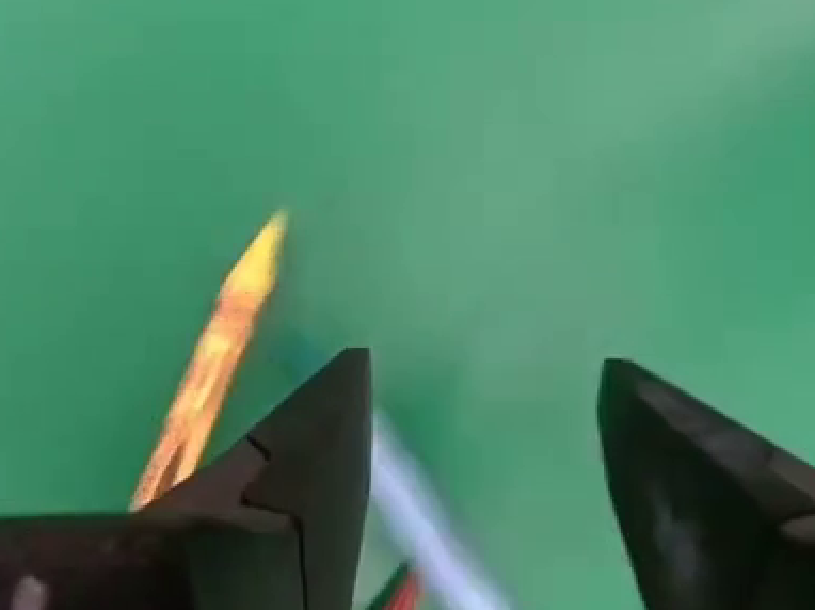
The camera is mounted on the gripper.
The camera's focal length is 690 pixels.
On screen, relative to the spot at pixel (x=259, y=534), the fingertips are higher.
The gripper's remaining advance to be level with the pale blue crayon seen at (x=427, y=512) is 5.7 centimetres.
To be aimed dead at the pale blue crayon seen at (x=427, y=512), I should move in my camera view down.
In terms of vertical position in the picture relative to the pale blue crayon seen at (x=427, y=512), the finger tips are further up.
